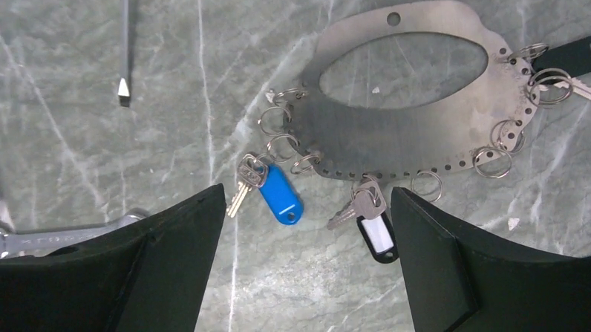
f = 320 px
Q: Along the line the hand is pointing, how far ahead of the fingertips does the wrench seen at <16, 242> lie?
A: 37 mm.
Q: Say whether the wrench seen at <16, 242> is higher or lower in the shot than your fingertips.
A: Lower.
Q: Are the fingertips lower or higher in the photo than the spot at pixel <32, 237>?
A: Higher.
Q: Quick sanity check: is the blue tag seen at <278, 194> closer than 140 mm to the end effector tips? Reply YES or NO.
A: YES.
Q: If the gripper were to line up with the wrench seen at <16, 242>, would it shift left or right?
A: Left.
